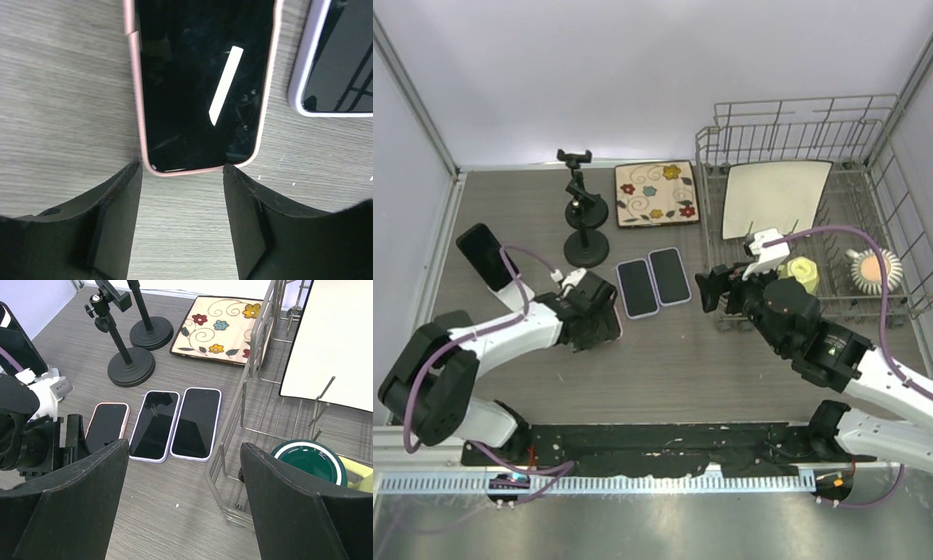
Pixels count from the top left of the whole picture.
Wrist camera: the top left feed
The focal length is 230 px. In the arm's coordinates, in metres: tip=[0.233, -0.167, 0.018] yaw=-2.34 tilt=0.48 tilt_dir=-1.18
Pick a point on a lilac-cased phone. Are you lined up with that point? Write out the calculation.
Lilac-cased phone: pixel (344, 58)
Where the gripper would land: (181, 169)
Error right in the image ≈ 0.097 m
Error up in the image ≈ 0.067 m
Image right, in the arm's axes = (cos(yaw), sin(yaw)) = (cos(-2.34), sin(-2.34)) = (-0.696, -0.718)
Image up, in the arm's axes = (-sin(yaw), cos(yaw)) = (0.718, -0.696)
Move = error right × image right + error up × image up = 0.097 × (-0.696, -0.718) + 0.067 × (0.718, -0.696) = (-0.019, -0.116) m
New position = tip + move = (0.233, -0.167) + (-0.019, -0.116) = (0.214, -0.283) m
Length of the move = √((-0.019)² + (-0.116)²) = 0.118 m
Lined up (within 0.02 m)? 0.118 ≥ 0.02, so no
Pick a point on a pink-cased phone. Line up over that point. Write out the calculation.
Pink-cased phone: pixel (201, 87)
Where the gripper would land: (181, 169)
Error right in the image ≈ 0.011 m
Error up in the image ≈ 0.052 m
Image right, in the arm's axes = (cos(yaw), sin(yaw)) = (cos(-2.34), sin(-2.34)) = (-0.696, -0.718)
Image up, in the arm's axes = (-sin(yaw), cos(yaw)) = (0.718, -0.696)
Move = error right × image right + error up × image up = 0.011 × (-0.696, -0.718) + 0.052 × (0.718, -0.696) = (0.030, -0.044) m
New position = tip + move = (0.233, -0.167) + (0.030, -0.044) = (0.263, -0.211) m
Length of the move = √(0.030² + (-0.044)²) = 0.053 m
Lined up to begin with (within 0.02 m)? 0.053 ≥ 0.02, so no
